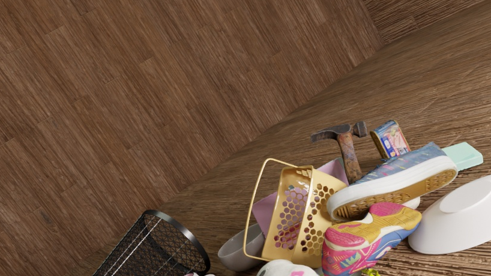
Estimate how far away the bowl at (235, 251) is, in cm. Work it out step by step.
Edge pixels: (219, 260), (264, 236)
True span across the view ≈ 11.5 cm
Span in the image = √((264 − 219)² + (260 − 236)²) = 51 px
Focal length ≈ 550 px
Depth = focal length × true span / span in the image = 550 × 11.5 / 51 = 124.0 cm
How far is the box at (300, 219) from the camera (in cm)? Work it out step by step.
Edge pixels: (304, 165), (275, 259)
True span across the view ≈ 20.7 cm
Span in the image = √((304 − 275)² + (259 − 165)²) = 98 px
Depth = focal length × true span / span in the image = 550 × 20.7 / 98 = 116.2 cm
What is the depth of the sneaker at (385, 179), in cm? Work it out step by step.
Edge pixels: (327, 211), (451, 159)
True span across the view ≈ 23.6 cm
Span in the image = √((451 − 327)² + (211 − 159)²) = 134 px
Depth = focal length × true span / span in the image = 550 × 23.6 / 134 = 96.9 cm
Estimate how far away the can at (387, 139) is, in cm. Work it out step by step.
Edge pixels: (383, 124), (398, 156)
True span across the view ≈ 8.5 cm
Span in the image = √((398 − 383)² + (156 − 124)²) = 35 px
Depth = focal length × true span / span in the image = 550 × 8.5 / 35 = 133.6 cm
